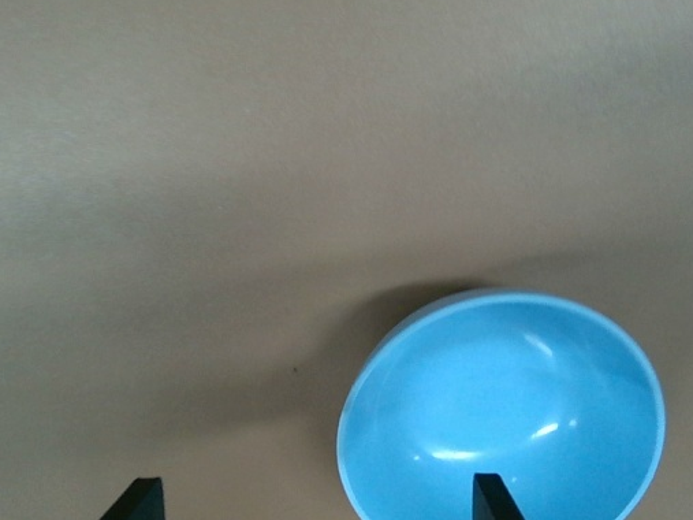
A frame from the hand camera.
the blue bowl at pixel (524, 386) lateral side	right
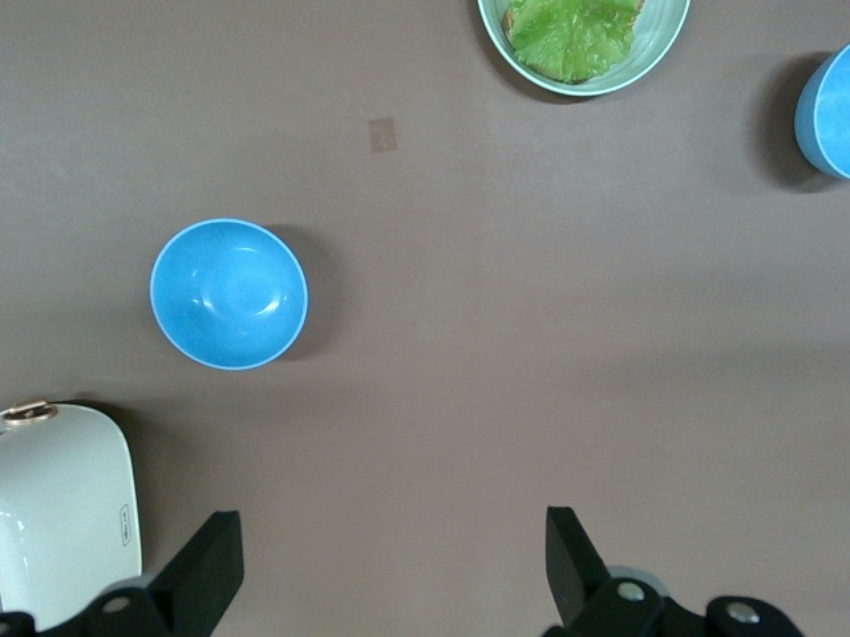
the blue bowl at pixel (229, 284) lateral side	left
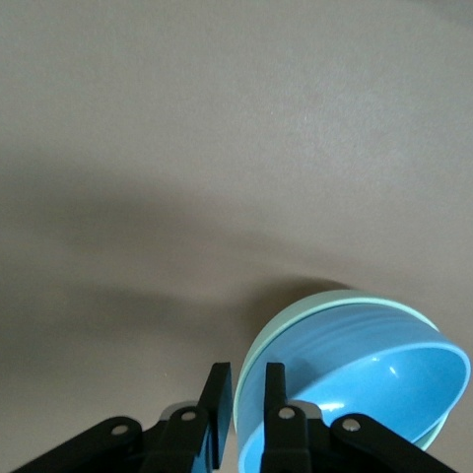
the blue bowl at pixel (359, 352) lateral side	right
